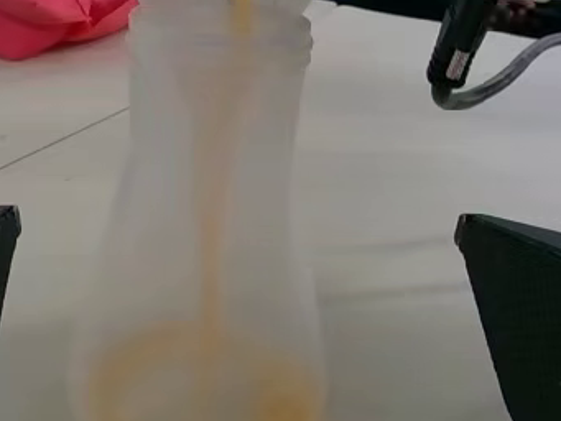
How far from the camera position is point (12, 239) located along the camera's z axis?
9.5 centimetres

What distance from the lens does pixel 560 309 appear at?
0.081 metres

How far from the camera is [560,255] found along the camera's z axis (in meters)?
0.082

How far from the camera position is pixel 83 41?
0.569 metres

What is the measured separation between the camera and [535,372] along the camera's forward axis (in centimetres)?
8.5

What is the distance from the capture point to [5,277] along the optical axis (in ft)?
0.306

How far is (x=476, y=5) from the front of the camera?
17.8 cm

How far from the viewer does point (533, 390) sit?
86mm

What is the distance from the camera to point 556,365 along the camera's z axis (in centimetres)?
8.1
